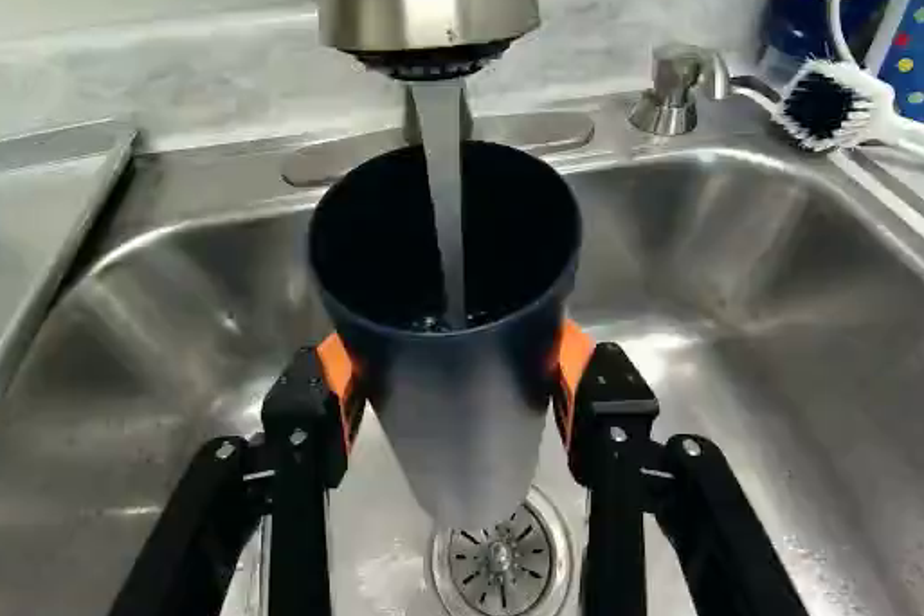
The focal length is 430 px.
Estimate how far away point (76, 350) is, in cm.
27.2
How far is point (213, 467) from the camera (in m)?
0.113
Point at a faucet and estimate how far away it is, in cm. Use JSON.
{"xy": [663, 110], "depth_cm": 35.3}
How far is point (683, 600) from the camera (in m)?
0.277
